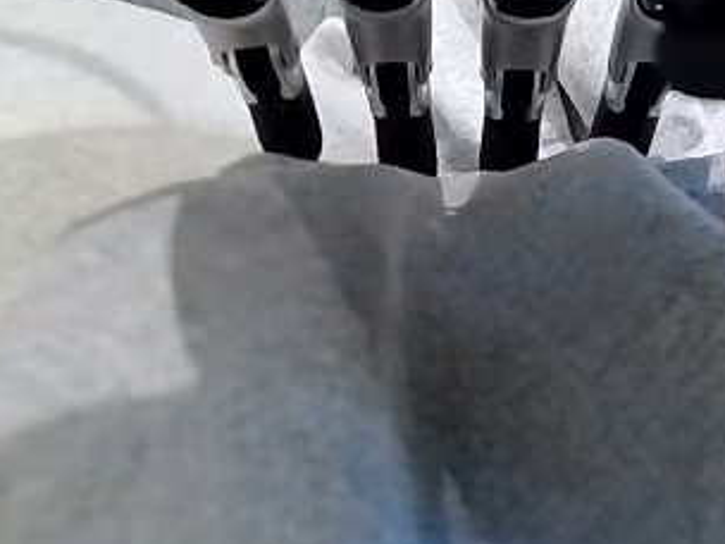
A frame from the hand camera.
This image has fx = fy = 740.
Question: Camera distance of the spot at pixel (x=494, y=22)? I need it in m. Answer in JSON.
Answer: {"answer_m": 0.123}

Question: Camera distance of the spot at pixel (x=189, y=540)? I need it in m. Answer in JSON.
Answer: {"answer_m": 0.077}

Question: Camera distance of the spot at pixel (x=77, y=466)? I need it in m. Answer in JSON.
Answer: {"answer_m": 0.086}

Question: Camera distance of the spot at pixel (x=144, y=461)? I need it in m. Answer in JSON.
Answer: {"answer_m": 0.085}

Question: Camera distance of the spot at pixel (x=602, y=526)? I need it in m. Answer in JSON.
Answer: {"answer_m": 0.076}

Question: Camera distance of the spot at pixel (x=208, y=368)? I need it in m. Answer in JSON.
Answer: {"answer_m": 0.096}

